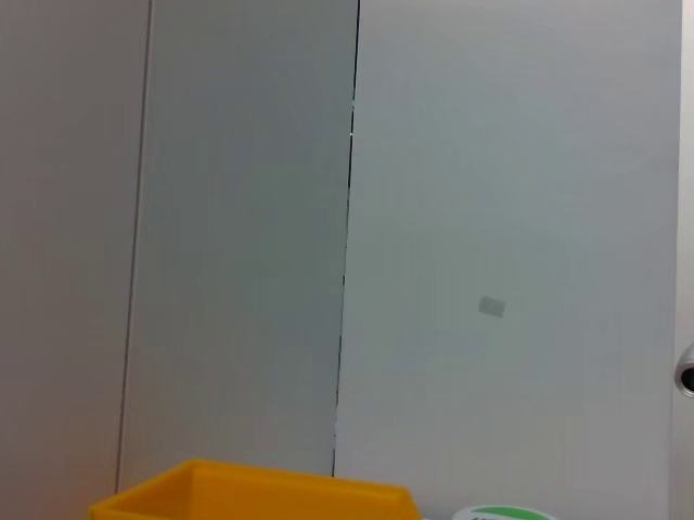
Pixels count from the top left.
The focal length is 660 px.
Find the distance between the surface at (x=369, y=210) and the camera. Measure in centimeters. Roughly 88.3 cm.
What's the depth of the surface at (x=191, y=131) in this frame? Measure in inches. I'd estimate 23.1 in.
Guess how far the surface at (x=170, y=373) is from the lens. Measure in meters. Somewhere near 0.571 m.
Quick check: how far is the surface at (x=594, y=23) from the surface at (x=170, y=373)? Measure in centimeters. Close to 63.3 cm.
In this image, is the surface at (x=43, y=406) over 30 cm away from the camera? Yes
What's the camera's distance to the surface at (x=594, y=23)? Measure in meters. Around 0.798 m.
